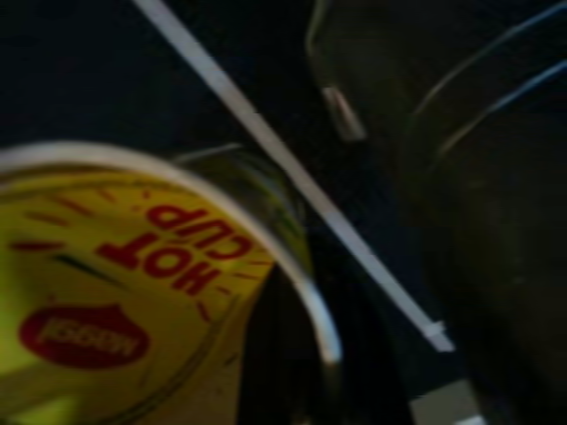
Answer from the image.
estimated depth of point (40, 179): 6.1 cm
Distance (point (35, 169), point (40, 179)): 0.7 cm
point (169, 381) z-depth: 9.8 cm
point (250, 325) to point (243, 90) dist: 51.2 cm
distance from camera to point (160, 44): 50.9 cm
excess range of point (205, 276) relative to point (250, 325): 3.7 cm
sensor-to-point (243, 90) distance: 53.6 cm
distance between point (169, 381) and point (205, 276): 3.0 cm
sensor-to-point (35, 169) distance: 5.4 cm
